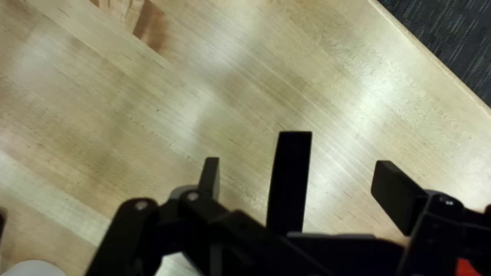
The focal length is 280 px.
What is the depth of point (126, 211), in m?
0.10
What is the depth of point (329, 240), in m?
0.09
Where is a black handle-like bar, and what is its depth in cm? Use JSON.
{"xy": [289, 180], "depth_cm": 14.6}
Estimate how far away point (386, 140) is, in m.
0.23
